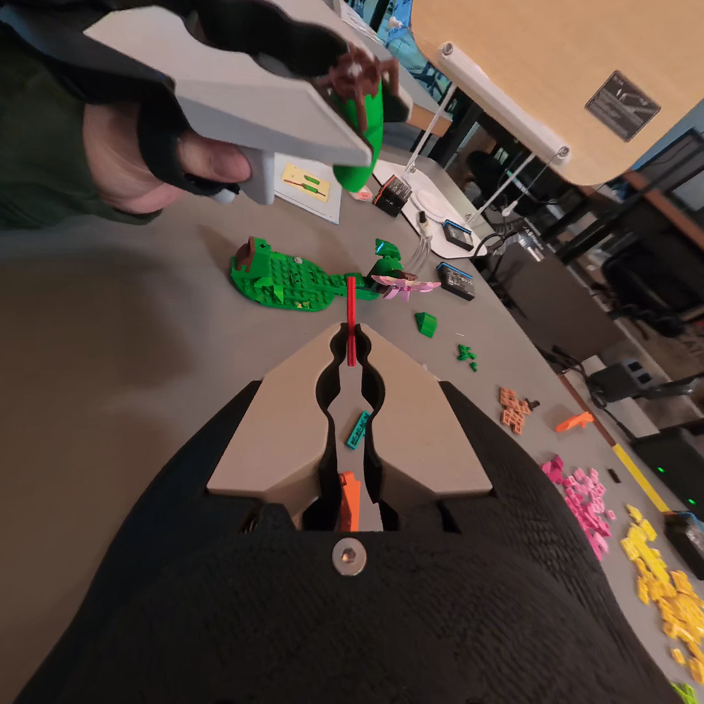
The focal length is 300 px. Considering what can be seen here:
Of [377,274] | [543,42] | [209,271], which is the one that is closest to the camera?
[209,271]

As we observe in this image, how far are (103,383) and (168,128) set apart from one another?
0.446ft

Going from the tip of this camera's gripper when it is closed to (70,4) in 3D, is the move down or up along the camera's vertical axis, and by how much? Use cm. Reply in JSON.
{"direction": "up", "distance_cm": 10.5}

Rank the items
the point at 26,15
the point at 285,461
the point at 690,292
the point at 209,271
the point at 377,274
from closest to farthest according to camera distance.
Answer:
the point at 285,461, the point at 26,15, the point at 209,271, the point at 377,274, the point at 690,292

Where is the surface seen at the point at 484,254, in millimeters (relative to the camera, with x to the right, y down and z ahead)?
(231, -170, 513)

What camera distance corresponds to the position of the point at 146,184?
15.5cm

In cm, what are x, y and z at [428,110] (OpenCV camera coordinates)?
(14.6, -46.2, 56.6)

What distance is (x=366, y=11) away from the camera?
366.5 cm

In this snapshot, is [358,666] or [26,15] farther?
[26,15]

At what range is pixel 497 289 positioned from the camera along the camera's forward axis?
54.0 centimetres

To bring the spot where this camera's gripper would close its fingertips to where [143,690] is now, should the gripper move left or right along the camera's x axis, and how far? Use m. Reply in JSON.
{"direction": "left", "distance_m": 0.026}

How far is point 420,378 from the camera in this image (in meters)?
0.10

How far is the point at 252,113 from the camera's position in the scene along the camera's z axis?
3.72 inches

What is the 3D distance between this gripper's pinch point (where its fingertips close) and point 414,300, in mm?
215

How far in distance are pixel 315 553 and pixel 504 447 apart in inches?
2.02

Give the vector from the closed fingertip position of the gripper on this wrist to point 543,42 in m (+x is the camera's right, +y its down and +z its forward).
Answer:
(0.225, -0.349, 0.193)

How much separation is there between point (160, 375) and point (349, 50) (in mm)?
185

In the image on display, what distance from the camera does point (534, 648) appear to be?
4.1cm

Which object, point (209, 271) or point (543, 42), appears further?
point (543, 42)

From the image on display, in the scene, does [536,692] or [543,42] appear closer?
[536,692]

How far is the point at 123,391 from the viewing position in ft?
0.56

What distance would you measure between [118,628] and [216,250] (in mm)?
259

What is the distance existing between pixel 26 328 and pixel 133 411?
0.241 feet

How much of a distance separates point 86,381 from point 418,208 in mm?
476

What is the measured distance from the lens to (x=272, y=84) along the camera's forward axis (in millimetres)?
92

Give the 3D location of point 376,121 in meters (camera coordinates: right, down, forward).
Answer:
(0.008, -0.078, 0.100)

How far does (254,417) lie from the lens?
83mm
